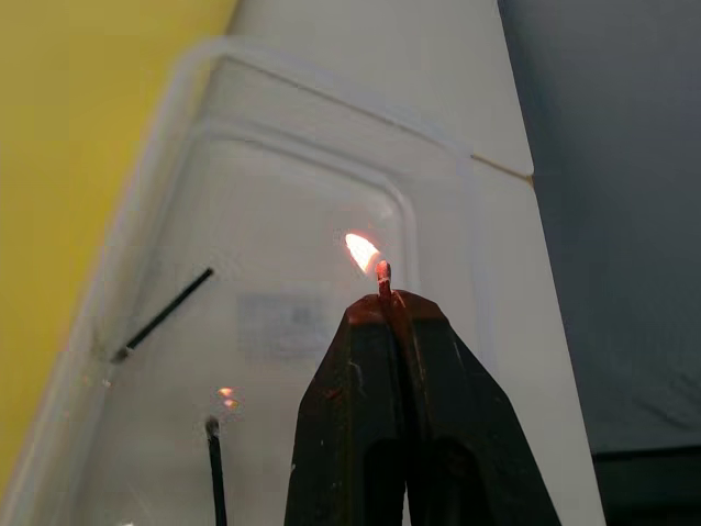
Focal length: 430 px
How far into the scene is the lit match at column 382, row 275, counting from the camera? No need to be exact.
approximately 114 mm
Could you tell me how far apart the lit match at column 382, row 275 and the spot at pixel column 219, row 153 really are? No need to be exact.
approximately 130 mm
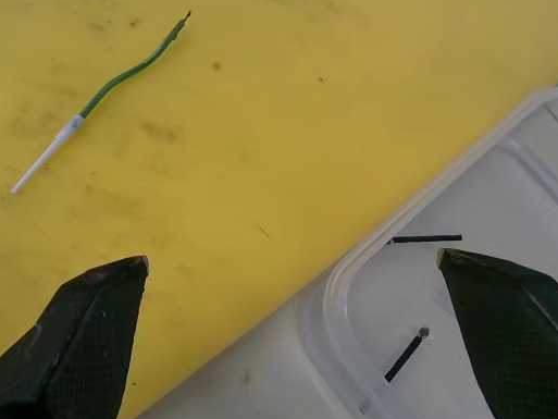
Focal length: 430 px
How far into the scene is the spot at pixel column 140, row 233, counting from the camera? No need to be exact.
approximately 180 mm
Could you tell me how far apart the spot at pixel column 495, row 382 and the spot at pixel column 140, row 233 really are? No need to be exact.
approximately 142 mm
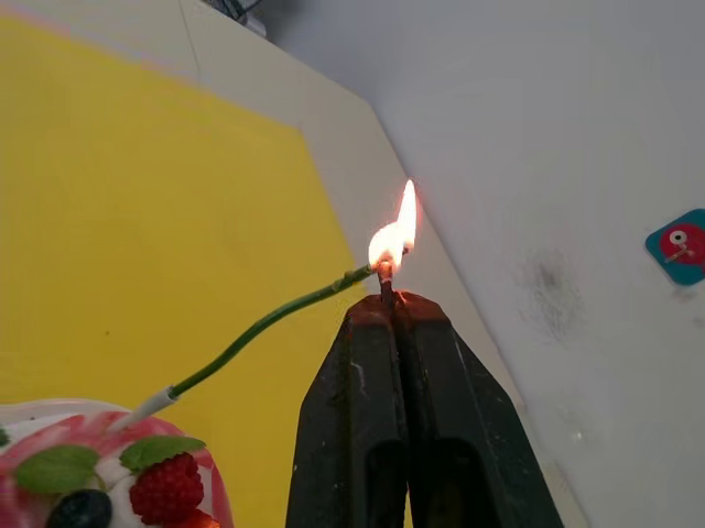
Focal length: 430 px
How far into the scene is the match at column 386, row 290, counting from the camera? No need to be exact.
approximately 95 mm
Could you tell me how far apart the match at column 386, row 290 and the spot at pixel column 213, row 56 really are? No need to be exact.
approximately 470 mm
